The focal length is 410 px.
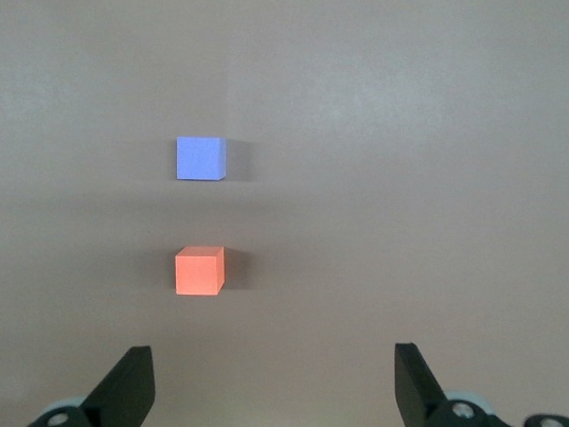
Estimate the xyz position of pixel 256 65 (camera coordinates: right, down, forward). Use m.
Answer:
(-0.041, -0.224, 0.614)

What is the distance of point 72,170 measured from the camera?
0.66 metres

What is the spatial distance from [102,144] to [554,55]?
0.71 m

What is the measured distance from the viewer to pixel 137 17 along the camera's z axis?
0.61 m

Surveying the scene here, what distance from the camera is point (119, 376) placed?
12.9cm

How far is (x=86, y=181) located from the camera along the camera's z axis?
2.170 ft

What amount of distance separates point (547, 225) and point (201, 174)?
54.8 centimetres

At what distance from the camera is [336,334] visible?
691mm

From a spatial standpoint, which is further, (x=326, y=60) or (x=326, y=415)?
(x=326, y=415)

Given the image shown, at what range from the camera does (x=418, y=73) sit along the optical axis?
1.983ft

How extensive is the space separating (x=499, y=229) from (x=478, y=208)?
5.0cm

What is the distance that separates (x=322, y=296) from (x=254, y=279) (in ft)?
0.38

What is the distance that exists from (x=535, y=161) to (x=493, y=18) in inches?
8.95

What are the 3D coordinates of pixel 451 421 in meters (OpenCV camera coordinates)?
(0.041, 0.051, 0.100)

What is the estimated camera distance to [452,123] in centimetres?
61.6

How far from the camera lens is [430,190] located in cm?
63.7

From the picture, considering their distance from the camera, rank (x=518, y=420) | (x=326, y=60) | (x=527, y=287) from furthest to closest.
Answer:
(x=518, y=420), (x=527, y=287), (x=326, y=60)

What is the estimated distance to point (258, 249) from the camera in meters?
0.67

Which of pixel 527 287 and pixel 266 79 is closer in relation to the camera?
pixel 266 79

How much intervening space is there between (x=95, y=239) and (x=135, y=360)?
1.965 feet

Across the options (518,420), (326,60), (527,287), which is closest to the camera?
(326,60)

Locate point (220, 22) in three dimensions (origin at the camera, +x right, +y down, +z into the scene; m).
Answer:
(-0.094, -0.284, 0.605)

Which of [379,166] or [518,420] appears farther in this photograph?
[518,420]
